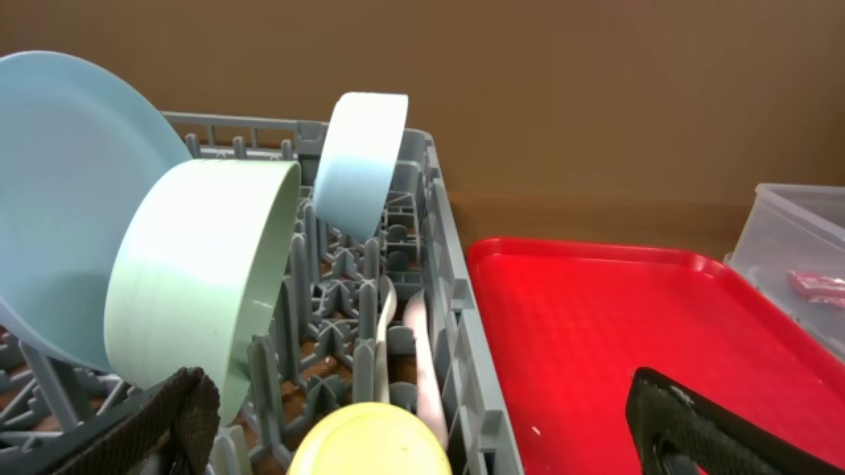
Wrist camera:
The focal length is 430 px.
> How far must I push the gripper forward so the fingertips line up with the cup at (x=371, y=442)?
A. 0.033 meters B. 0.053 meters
A.
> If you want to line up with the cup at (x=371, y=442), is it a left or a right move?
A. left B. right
A.
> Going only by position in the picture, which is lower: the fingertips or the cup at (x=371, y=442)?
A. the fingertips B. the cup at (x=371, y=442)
B.
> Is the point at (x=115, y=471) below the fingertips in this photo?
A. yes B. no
A.
